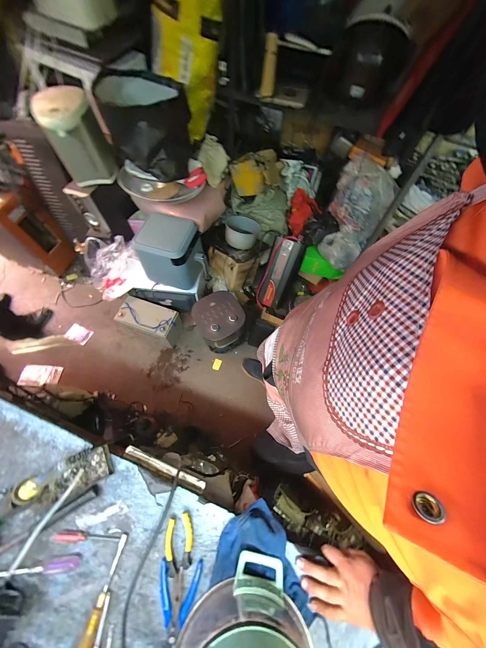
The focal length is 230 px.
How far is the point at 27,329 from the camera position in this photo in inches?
58.54

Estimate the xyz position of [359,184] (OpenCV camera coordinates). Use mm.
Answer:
(623, -743, 1208)

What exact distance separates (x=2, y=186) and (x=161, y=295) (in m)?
1.055

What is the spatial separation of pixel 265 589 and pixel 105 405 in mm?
1216

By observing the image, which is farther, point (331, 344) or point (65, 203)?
point (65, 203)

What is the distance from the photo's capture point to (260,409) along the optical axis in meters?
1.368

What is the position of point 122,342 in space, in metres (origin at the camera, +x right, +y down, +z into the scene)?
(-0.776, 0.121, 1.460)

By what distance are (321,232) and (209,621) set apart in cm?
154.9

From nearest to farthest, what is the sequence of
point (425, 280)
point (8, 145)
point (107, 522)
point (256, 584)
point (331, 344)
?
1. point (425, 280)
2. point (331, 344)
3. point (256, 584)
4. point (107, 522)
5. point (8, 145)

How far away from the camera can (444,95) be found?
2.602 feet

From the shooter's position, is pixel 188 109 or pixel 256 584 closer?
pixel 256 584

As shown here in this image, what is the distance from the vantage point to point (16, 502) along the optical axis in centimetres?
38.2

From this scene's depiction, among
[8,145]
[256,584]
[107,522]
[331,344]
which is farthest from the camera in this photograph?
[8,145]

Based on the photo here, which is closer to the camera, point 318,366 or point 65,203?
point 318,366

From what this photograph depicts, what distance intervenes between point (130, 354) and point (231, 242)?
960 mm

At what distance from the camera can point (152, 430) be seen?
1.232m

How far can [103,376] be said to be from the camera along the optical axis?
1.414 meters

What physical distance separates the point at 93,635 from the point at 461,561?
664mm

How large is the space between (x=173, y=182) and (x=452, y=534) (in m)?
1.417

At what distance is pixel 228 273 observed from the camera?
4.869ft

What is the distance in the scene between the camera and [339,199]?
1313 mm

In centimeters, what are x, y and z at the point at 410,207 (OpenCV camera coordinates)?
(87.8, -61.0, 119.1)

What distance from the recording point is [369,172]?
1.174 m
